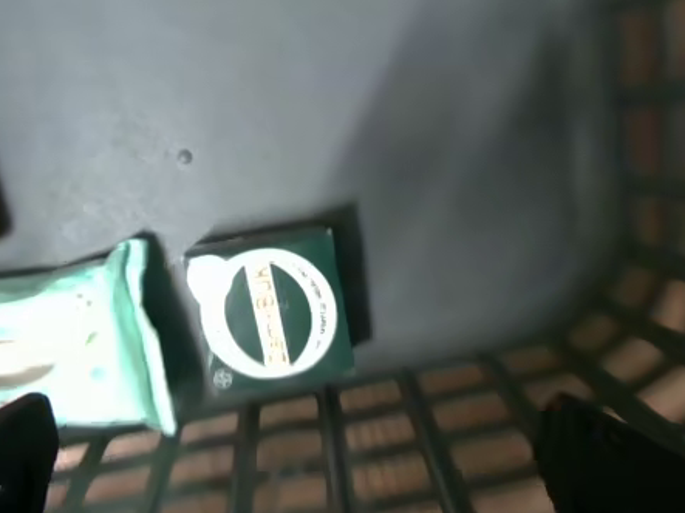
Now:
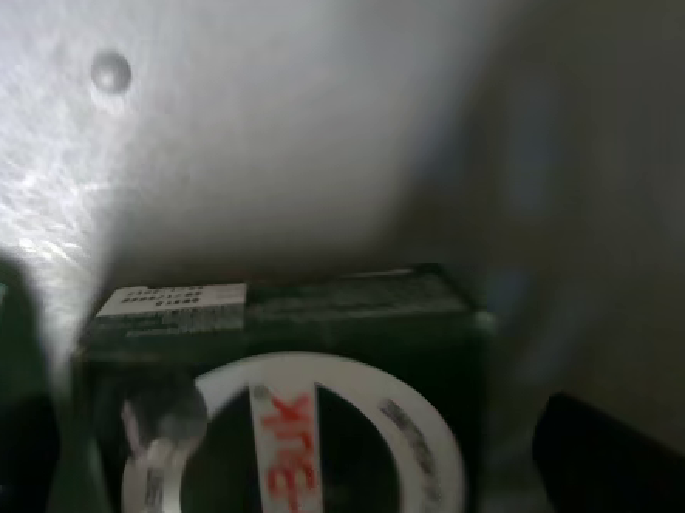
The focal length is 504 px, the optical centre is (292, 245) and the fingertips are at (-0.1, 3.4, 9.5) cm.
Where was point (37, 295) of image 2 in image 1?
[161, 250]
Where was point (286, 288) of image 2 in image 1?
[258, 232]
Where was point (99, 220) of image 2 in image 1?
[183, 216]
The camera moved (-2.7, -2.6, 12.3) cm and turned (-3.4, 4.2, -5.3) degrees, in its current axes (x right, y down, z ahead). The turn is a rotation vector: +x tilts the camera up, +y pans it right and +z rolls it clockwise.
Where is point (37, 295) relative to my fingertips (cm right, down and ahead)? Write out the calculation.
Same point in image 1: (161, 250)
Lens distortion: small
Without the rotation = (161, 250) rotated by (3.4, -4.2, 5.3) degrees = (122, 206)
Disparity in y = 206 - 295 = -89 px
Pixels from centre = 206 - 245 = -39 px
Depth = (focal length · move down - pixels from centre · move ahead) / disparity = (504 · (-2.6) - (-39) · 12.3) / (-89) = (-1310.4 - (-479.7)) / (-89) = -830.7 / (-89) = 9.3 cm
Right of the camera = (x - centre x) · depth / focal length = (37 - 292) · 9.3 / 504 = -4.7 cm
Down from the camera = (y - centre y) · depth / focal length = (295 - 245) · 9.3 / 504 = 0.9 cm
Offset = (right, down, depth) - fingertips = (-4.7, 0.9, 9.3) - (-0.1, 3.4, 9.5) = (-4.6, -2.5, -0.2) cm
If I closed now, would that point be between the fingertips? no
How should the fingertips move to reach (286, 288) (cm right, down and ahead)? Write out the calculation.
Same point in image 1: (258, 232)
Lens distortion: small
Without the rotation = (258, 232) rotated by (3.4, -4.2, 5.3) degrees = (223, 197)
Disparity in y = 197 - 288 = -91 px
Pixels from centre = 197 - 245 = -48 px
Depth = (focal length · move down - pixels from centre · move ahead) / disparity = (504 · (-2.6) - (-48) · 12.3) / (-91) = (-1310.4 - (-590.4)) / (-91) = -720 / (-91) = 7.9 cm
Right of the camera = (x - centre x) · depth / focal length = (286 - 292) · 7.9 / 504 = -0.1 cm
Down from the camera = (y - centre y) · depth / focal length = (288 - 245) · 7.9 / 504 = 0.7 cm
Offset = (right, down, depth) - fingertips = (-0.1, 0.7, 7.9) - (-0.1, 3.4, 9.5) = (0.0, -2.7, -1.6) cm
If I closed now, would that point be between the fingertips? no
